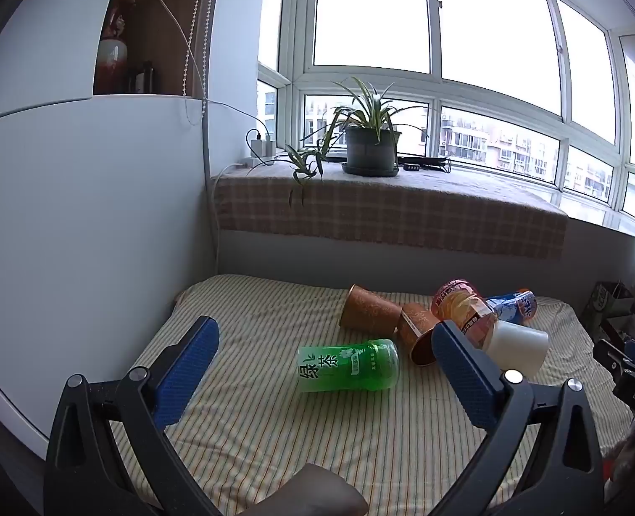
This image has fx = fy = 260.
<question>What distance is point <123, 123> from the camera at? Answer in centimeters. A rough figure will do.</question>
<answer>29 centimeters</answer>
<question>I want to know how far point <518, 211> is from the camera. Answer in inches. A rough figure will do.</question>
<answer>18 inches</answer>
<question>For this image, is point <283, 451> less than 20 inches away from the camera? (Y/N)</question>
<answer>Y</answer>
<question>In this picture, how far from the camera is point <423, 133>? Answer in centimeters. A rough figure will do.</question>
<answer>109 centimeters</answer>
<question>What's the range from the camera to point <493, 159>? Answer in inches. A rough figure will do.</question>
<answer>42 inches</answer>
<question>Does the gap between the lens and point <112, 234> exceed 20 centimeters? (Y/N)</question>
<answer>Y</answer>
